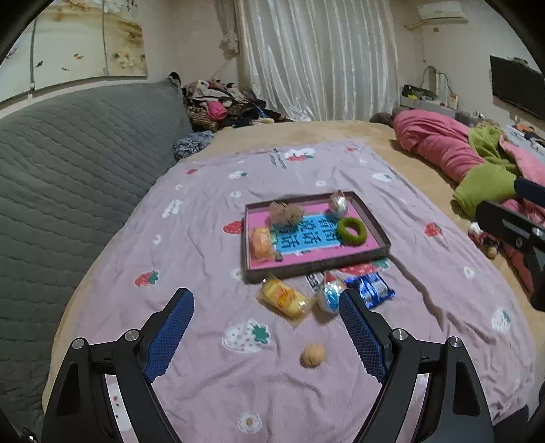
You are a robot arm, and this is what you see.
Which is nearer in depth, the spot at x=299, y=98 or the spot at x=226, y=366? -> the spot at x=226, y=366
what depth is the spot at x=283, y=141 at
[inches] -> about 45.2 in
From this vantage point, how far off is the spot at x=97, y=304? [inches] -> about 12.9 in
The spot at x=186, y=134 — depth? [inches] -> about 55.8 in
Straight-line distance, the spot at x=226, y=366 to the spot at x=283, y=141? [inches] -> about 44.2 in
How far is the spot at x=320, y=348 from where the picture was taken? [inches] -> about 10.1 in
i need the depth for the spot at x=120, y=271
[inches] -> about 16.5 in
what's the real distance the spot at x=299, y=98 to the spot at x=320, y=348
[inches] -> about 104.4 in
